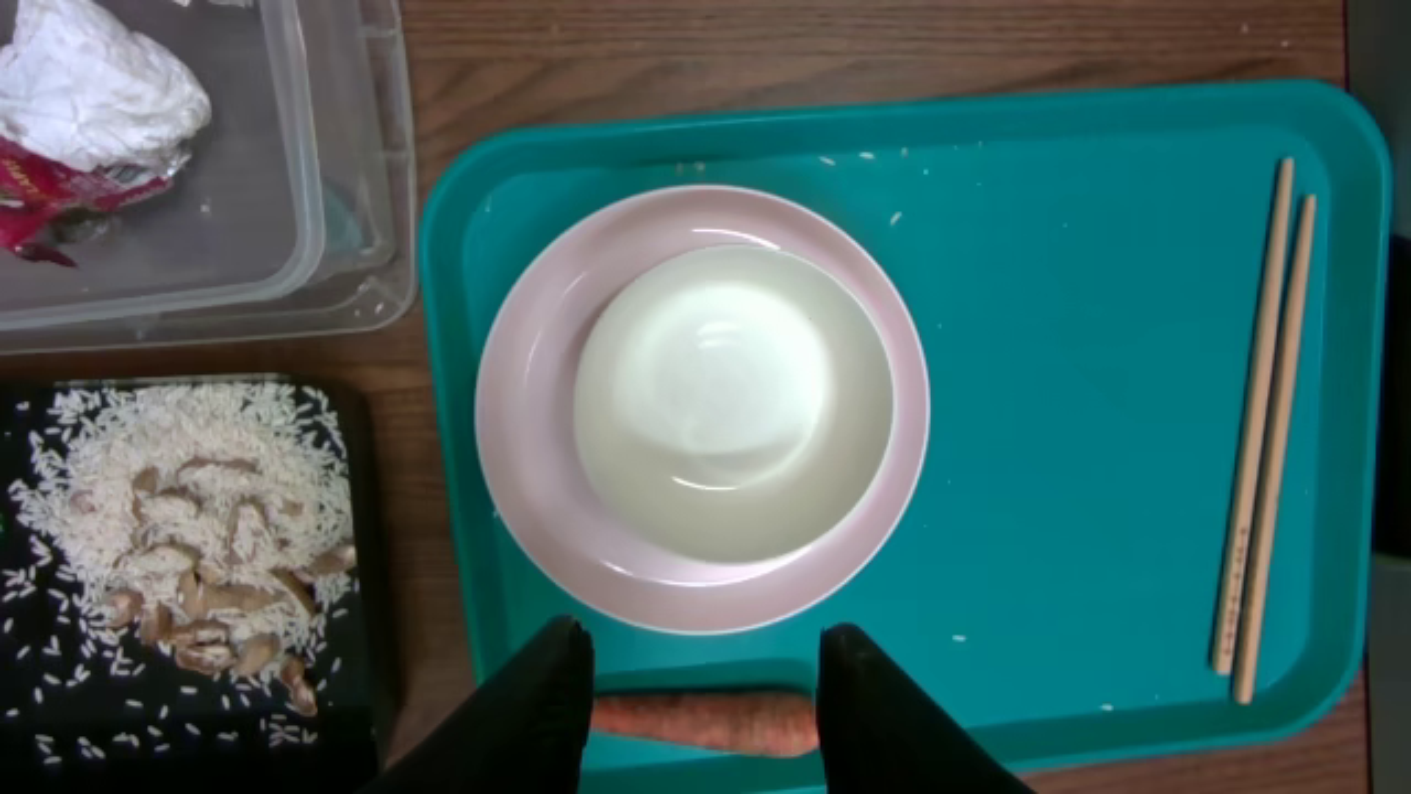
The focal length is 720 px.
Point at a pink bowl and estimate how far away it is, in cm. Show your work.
Location: (664, 592)
Edges: (477, 409), (927, 409)
Apparent size = 927 - 477 = 450 px
Actual size ~ 18.5 cm
Distance from the camera = focal length * actual size / apparent size = 720 * 18.5 / 450 = 29.6 cm
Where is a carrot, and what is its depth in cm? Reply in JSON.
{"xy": [752, 724], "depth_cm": 31.3}
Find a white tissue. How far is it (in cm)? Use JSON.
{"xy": [104, 102], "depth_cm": 25.1}
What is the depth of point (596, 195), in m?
0.297
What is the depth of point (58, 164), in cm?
26.2
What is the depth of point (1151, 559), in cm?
33.9
